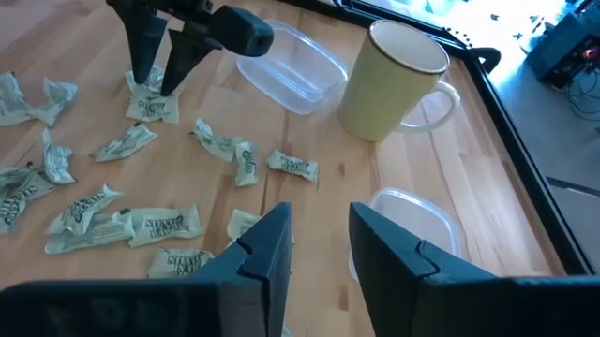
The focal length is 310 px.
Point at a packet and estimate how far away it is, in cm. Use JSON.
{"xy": [292, 165], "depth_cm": 32.4}
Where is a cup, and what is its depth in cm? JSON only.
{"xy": [403, 61], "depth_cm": 30.1}
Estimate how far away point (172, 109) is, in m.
0.33
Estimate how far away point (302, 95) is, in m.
0.36
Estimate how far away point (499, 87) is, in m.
2.60
